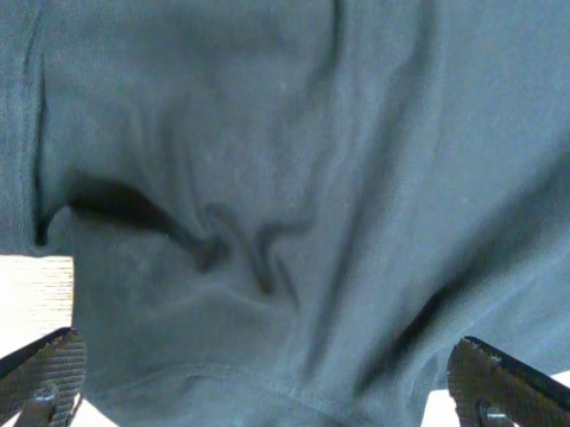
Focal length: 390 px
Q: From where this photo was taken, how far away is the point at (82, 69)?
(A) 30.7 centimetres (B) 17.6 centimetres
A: (B)
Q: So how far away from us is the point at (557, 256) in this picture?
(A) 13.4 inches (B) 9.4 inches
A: (B)
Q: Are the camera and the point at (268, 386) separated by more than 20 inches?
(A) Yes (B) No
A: (B)
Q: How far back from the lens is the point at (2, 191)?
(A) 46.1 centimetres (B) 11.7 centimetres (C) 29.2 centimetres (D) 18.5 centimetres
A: (D)
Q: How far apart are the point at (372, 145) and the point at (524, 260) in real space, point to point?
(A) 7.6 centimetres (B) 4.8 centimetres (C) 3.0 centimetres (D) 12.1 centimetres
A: (D)
